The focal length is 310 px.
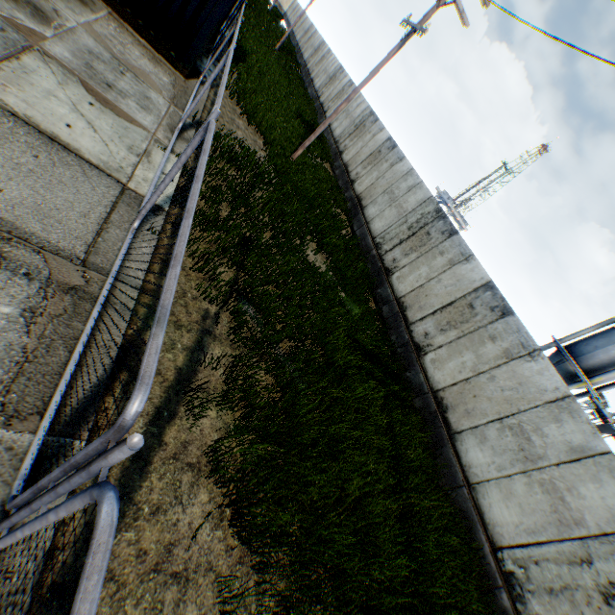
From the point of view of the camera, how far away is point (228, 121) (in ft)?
34.2

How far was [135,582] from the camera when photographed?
281 centimetres

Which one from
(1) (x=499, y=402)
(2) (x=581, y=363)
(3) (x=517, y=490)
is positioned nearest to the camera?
(3) (x=517, y=490)

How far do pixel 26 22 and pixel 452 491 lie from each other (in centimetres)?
1260

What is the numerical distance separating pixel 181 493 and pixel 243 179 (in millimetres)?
7654

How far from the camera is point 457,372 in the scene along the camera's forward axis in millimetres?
8805

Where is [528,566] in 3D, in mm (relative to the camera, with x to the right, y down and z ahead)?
(4485, 5244, 6227)

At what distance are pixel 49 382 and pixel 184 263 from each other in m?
2.86

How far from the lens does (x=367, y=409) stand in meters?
6.50

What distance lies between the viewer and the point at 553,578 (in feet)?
19.5

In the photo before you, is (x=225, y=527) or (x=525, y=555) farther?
(x=525, y=555)

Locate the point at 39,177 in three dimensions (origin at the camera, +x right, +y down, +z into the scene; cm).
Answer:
(-345, -168, 396)

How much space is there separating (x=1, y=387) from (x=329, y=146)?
21537 mm

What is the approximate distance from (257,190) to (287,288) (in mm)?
3919

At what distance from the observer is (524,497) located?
6719 millimetres

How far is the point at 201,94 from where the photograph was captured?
6508 mm

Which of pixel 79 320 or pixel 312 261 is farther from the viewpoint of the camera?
pixel 312 261

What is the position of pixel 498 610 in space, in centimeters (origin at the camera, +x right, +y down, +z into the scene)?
(386, 614, 623)

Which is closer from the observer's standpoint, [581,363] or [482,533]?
[482,533]

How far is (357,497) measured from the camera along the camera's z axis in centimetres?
509

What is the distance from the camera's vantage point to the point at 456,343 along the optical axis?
9.18 metres

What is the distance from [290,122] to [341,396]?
15.8 m

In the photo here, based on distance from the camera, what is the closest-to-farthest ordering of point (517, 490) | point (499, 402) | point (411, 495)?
point (411, 495) → point (517, 490) → point (499, 402)
